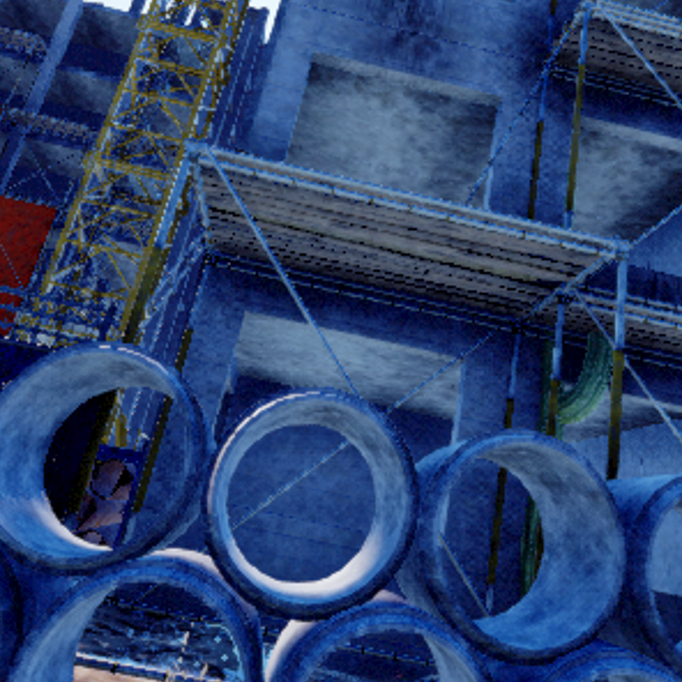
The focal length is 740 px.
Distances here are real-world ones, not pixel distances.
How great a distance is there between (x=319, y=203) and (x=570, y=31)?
195 inches

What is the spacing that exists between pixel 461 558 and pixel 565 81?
686 centimetres

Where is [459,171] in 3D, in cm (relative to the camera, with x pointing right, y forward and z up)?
(235, 1400, 337)

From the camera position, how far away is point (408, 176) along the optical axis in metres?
14.6

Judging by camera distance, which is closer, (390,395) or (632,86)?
(632,86)

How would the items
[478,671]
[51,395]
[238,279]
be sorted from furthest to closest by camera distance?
1. [238,279]
2. [51,395]
3. [478,671]

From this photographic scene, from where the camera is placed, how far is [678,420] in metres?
12.7

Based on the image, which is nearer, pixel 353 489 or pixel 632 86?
pixel 632 86

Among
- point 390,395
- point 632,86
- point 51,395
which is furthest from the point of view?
point 390,395

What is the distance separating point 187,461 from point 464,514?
5.56 meters

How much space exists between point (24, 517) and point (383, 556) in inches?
82.6

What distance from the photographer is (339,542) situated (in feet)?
29.5

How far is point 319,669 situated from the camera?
7731 mm

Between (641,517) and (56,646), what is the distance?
3.40 meters

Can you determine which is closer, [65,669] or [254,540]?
[65,669]

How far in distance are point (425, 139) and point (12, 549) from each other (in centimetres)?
1053

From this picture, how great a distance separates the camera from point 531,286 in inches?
321

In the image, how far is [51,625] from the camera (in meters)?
3.99

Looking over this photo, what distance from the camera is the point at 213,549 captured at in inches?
172

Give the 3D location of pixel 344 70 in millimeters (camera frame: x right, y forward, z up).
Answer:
(58, 10585, 4113)

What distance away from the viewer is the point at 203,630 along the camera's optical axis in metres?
8.22

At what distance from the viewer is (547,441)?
4.57 m

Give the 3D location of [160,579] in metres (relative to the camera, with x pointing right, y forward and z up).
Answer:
(-0.90, 4.07, -1.15)
